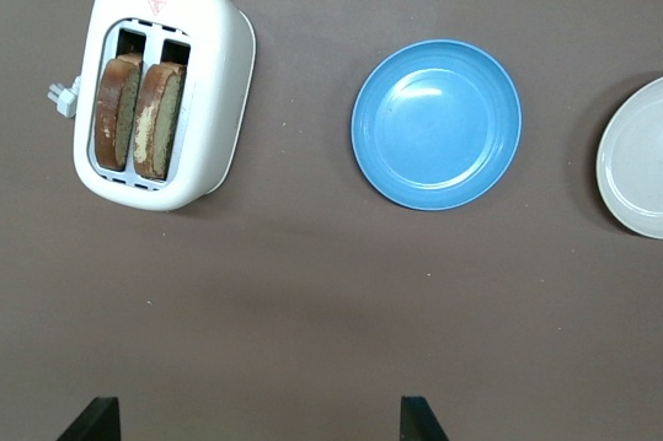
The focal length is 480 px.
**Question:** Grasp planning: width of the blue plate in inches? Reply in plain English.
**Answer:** 7.8 inches or so.

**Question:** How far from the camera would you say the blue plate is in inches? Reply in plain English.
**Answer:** 22.6 inches.

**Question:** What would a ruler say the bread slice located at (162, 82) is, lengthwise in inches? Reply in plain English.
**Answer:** About 4.1 inches.

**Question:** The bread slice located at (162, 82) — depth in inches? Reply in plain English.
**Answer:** Somewhere near 16.0 inches.

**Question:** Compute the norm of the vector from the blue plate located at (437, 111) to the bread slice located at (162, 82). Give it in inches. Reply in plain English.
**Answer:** My estimate is 13.0 inches.

